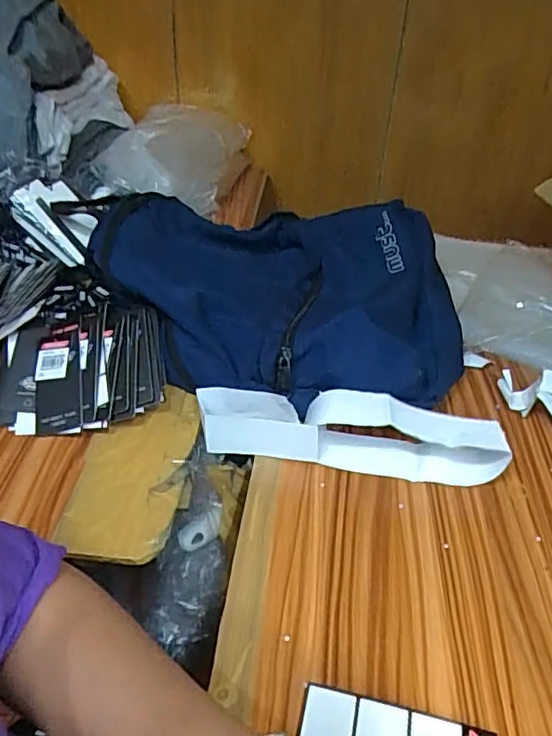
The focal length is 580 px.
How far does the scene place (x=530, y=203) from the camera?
1.328 meters

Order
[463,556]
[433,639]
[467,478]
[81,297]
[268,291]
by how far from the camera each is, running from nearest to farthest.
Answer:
1. [433,639]
2. [463,556]
3. [467,478]
4. [81,297]
5. [268,291]

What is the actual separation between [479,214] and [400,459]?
1002 millimetres

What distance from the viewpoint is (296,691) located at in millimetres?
379

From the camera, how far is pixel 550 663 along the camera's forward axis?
0.405 meters

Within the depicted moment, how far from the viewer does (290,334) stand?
1.889 feet

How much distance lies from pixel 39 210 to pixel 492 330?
0.578 metres

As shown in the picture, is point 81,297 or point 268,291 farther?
point 268,291

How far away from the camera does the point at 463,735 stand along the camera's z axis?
36.0 centimetres

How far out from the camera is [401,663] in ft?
1.313

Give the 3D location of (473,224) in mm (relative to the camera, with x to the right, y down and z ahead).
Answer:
(477, -346, 1397)

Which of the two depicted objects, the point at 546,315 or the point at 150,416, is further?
the point at 546,315

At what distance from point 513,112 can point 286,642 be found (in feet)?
3.684

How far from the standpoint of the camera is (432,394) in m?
0.592

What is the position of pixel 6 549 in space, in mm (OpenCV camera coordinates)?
(-154, 104, 331)

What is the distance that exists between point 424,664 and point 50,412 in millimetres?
396

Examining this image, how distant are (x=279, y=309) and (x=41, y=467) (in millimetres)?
295

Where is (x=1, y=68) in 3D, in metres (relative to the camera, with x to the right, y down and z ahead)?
(-0.370, -0.404, 0.781)

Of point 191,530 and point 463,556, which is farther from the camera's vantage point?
point 191,530

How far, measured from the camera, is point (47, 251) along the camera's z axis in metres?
0.738

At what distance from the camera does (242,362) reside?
601mm

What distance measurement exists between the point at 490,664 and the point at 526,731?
43mm

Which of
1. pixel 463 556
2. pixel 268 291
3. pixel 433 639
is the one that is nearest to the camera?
pixel 433 639
